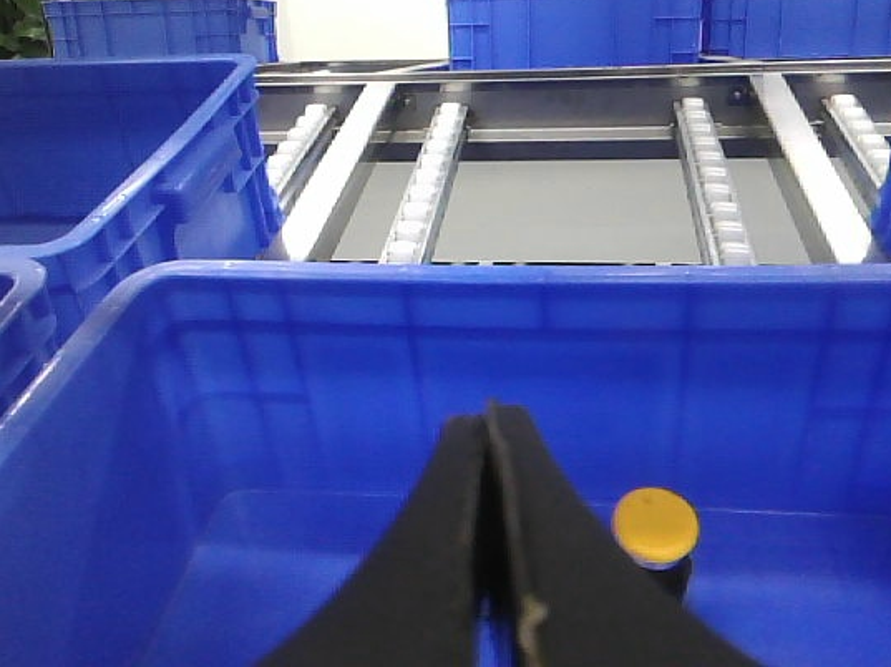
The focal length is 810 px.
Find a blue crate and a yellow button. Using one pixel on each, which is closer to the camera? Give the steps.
Blue crate: pixel (213, 24), depth ≈ 183.1 cm
Yellow button: pixel (654, 521), depth ≈ 37.3 cm
Comparison: 37.3 < 183.1
Closer to the camera: yellow button
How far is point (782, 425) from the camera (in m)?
0.43
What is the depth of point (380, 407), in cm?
45.2
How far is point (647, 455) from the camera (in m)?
0.45
